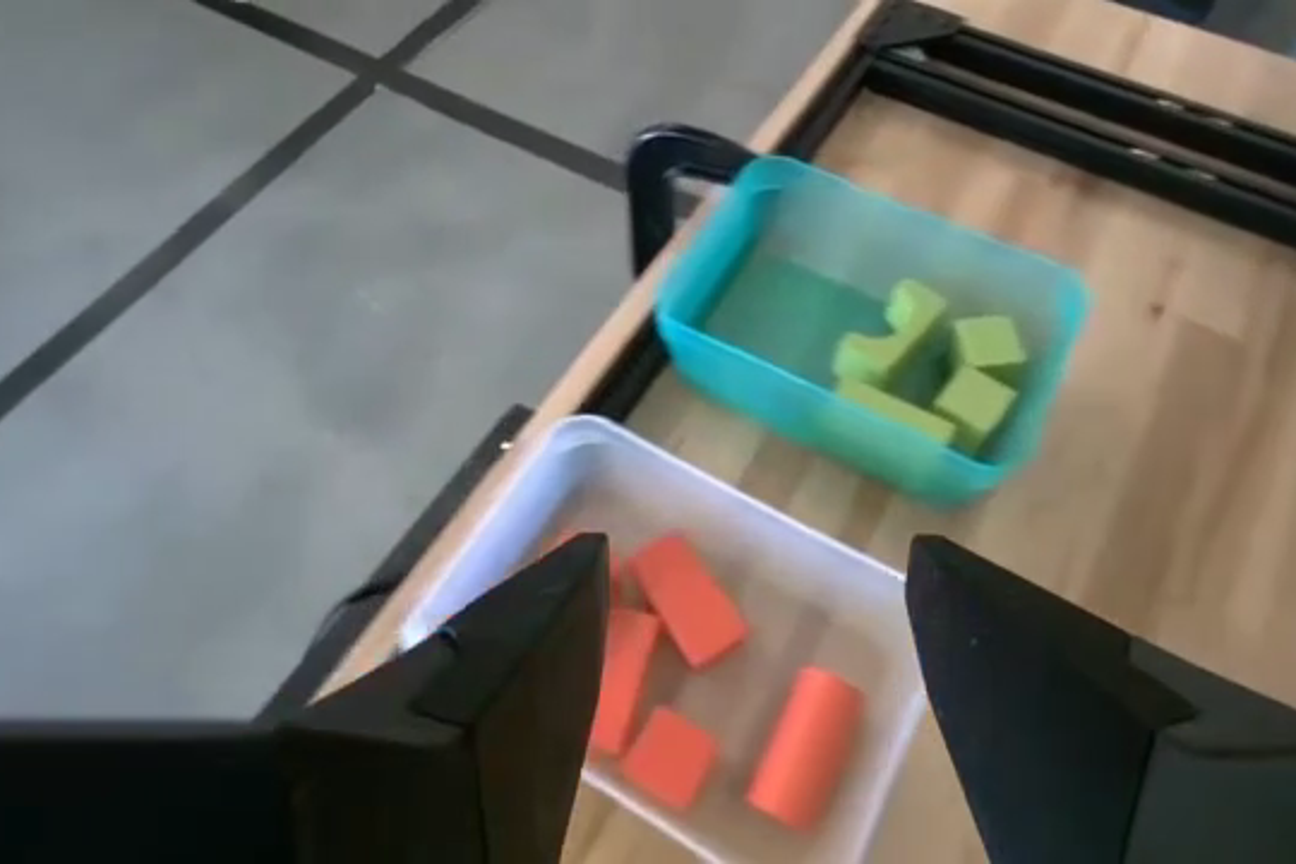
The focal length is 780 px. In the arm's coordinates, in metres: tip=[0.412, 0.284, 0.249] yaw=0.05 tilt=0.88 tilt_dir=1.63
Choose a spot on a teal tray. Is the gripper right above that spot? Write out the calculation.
Teal tray: pixel (754, 382)
Where the gripper would land: (738, 789)
Offset right in the picture ~ 0.012 m
Offset up in the picture ~ 0.175 m
Picture right, in the arm's axes = (cos(yaw), sin(yaw)) = (cos(0.05), sin(0.05)) = (0.999, 0.050)
Picture up, in the arm's axes = (-sin(yaw), cos(yaw)) = (-0.050, 0.999)
Move = offset right * picture right + offset up * picture up = 0.012 * (0.999, 0.050) + 0.175 * (-0.050, 0.999) = (0.003, 0.175) m
Goal = tip + move = (0.412, 0.284) + (0.003, 0.175) = (0.415, 0.459) m
Distance to move = sqrt(0.003**2 + 0.175**2) = 0.175 m
Lined up (within 0.02 m)? 0.175 >= 0.02, so no
